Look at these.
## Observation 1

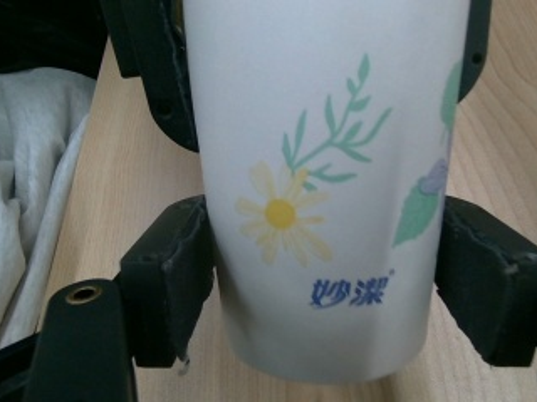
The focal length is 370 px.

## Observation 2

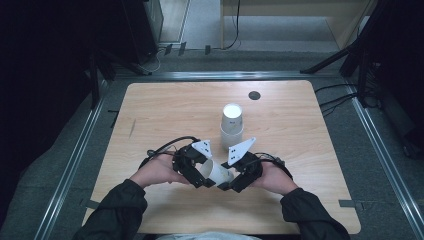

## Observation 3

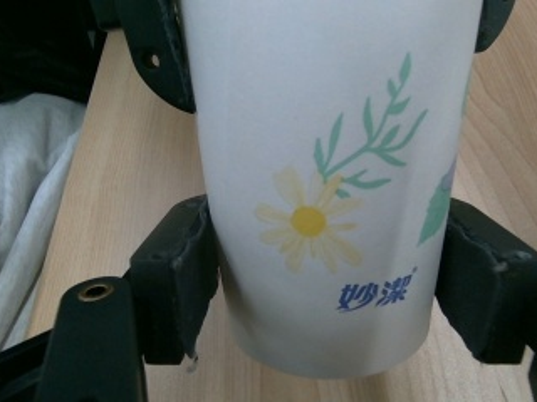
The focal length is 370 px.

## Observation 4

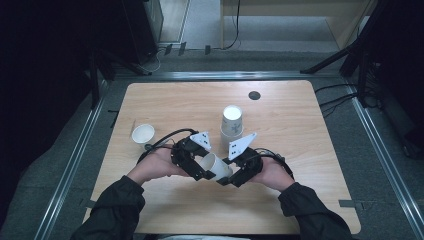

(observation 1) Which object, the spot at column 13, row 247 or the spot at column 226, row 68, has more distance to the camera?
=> the spot at column 13, row 247
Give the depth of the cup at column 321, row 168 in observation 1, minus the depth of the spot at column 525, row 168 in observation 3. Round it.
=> -4 inches
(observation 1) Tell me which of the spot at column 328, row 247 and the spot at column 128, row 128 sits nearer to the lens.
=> the spot at column 328, row 247
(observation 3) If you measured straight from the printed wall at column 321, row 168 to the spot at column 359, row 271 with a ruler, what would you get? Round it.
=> 1 inch
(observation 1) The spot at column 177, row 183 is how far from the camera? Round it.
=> 8 inches
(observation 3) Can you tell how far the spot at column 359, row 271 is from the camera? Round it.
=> 3 inches
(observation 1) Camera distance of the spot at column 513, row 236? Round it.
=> 3 inches
